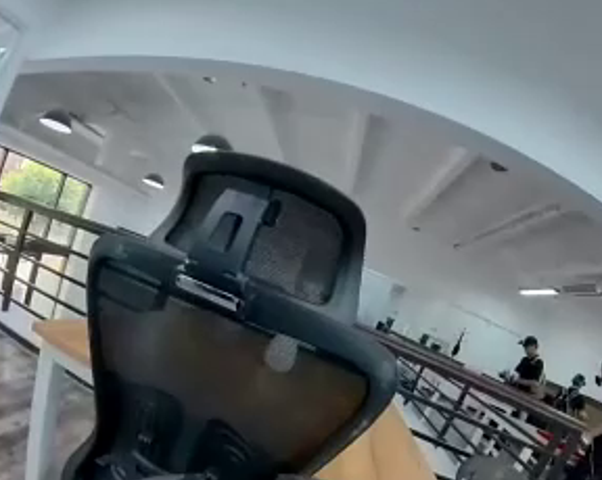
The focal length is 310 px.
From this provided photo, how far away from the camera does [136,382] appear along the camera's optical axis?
0.465m

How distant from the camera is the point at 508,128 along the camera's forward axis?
5.477ft

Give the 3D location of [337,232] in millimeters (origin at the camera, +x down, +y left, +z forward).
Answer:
(-10, -48, 428)

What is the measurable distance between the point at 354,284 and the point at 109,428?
54.1 cm

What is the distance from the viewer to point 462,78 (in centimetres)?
173.8

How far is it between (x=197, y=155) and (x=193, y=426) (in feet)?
1.456

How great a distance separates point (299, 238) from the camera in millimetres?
425

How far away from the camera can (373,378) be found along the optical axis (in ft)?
1.200

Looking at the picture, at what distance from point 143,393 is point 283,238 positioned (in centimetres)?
37.1

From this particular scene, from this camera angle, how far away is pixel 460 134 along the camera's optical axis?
1.773 m

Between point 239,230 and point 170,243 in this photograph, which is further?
point 170,243

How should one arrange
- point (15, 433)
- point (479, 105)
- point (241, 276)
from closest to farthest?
point (241, 276), point (15, 433), point (479, 105)

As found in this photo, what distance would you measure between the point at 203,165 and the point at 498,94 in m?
1.921

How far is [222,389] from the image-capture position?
0.434m

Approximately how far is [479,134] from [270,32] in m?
1.323

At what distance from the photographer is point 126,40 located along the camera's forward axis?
1.994 metres

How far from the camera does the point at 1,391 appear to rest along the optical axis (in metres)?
1.053

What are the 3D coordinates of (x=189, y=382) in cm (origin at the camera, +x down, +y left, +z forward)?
(22.6, 17.7, 44.7)

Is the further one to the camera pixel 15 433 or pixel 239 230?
pixel 15 433

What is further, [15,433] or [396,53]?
[396,53]

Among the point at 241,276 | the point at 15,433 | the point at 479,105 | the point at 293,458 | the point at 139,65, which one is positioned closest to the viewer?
the point at 241,276

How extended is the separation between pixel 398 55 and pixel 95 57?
2.044 m

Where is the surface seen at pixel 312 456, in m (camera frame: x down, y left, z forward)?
(0.315, -0.028, 0.398)
